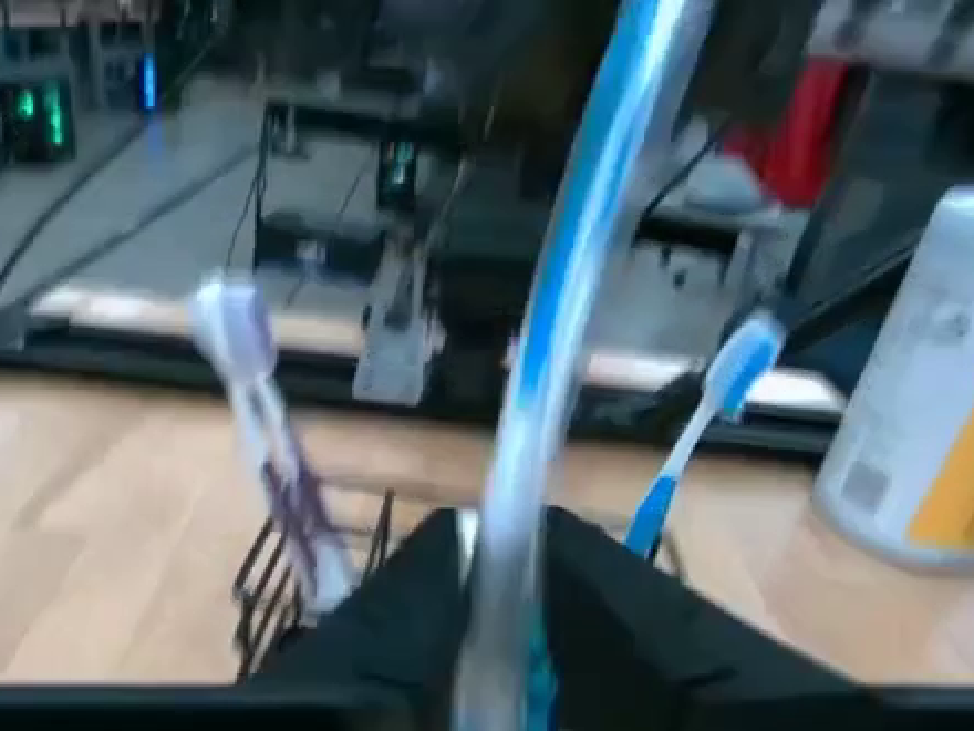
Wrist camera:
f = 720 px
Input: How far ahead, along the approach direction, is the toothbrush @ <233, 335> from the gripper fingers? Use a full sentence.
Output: Moving straight along its axis, the tool tip reaches the level of the toothbrush @ <233, 335> after 11 cm.
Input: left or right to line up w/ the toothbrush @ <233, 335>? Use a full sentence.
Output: For alignment with the toothbrush @ <233, 335>, the direction of travel is left.
